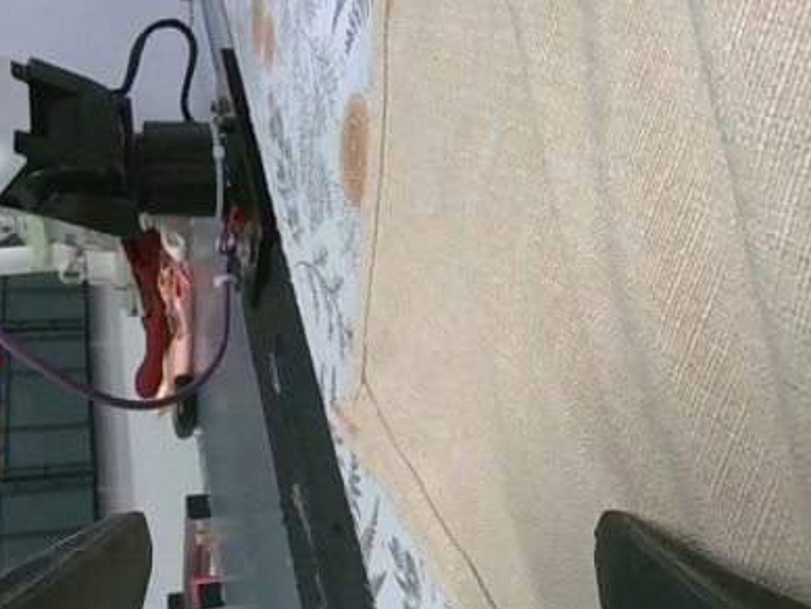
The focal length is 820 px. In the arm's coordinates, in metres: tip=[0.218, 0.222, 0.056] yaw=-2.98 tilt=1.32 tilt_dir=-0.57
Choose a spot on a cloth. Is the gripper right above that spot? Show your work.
Cloth: pixel (703, 203)
Where the gripper would land: (592, 509)
Error right in the picture ~ 0.029 m
Error up in the picture ~ 0.056 m
Picture right, in the arm's axes = (cos(yaw), sin(yaw)) = (cos(-2.98), sin(-2.98)) = (-0.987, -0.161)
Picture up, in the arm's axes = (-sin(yaw), cos(yaw)) = (0.161, -0.987)
Move = error right * picture right + error up * picture up = 0.029 * (-0.987, -0.161) + 0.056 * (0.161, -0.987) = (-0.020, -0.060) m
Goal = tip + move = (0.218, 0.222) + (-0.020, -0.060) = (0.198, 0.162) m
Distance to move = sqrt((-0.020)**2 + (-0.060)**2) = 0.063 m
Lined up (within 0.02 m)? 0.063 >= 0.02, so no
